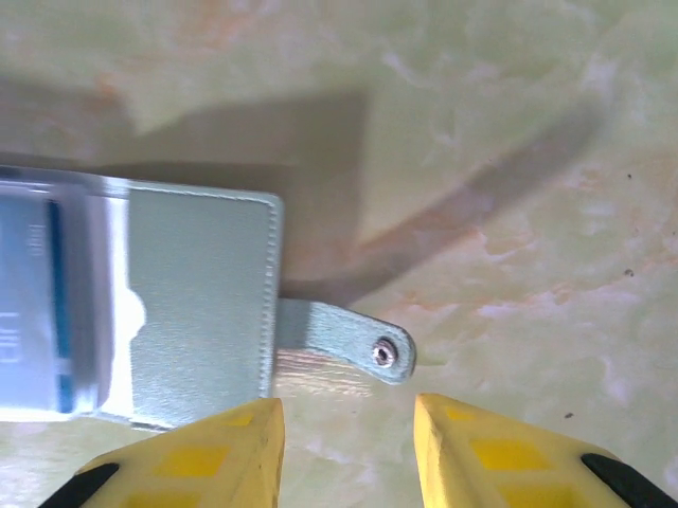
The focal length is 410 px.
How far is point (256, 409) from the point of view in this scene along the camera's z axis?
0.274 ft

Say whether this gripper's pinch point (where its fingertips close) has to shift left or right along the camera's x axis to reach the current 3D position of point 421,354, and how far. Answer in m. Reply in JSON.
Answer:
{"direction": "right", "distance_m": 0.033}

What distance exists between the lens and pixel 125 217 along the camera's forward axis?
154mm

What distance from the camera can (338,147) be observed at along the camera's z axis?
0.524ft

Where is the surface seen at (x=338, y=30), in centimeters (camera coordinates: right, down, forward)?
(-0.1, -8.2, 15.0)

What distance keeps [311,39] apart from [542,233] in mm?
120

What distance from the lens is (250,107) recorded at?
6.09 inches

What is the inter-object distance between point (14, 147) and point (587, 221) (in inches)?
9.00

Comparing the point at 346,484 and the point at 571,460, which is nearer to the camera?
the point at 571,460

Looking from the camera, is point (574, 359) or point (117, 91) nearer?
point (117, 91)

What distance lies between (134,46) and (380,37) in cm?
9.0

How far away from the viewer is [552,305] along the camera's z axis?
0.18m

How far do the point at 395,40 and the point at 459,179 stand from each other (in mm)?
58

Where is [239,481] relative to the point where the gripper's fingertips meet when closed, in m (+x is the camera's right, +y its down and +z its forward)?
(-0.017, -0.003, -0.033)

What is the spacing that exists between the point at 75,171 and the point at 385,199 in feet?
0.39

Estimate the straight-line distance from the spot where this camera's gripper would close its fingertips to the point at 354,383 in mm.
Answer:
92

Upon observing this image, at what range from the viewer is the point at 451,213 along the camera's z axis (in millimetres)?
168

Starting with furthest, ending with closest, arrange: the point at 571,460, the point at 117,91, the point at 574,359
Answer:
the point at 574,359
the point at 117,91
the point at 571,460

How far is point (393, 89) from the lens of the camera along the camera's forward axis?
156 millimetres

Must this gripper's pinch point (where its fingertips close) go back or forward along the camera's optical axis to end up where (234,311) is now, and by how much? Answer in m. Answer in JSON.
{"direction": "forward", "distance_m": 0.071}

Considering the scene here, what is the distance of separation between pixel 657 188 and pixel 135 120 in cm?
21.1

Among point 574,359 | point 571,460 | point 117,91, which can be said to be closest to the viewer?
point 571,460

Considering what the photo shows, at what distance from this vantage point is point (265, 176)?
0.16 m

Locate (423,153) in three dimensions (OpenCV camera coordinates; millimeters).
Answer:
(32, -40, 162)

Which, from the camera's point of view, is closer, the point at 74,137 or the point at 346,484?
the point at 74,137

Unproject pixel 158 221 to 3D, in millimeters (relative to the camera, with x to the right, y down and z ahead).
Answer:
(-69, -12, 155)

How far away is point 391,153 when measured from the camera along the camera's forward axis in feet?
0.53
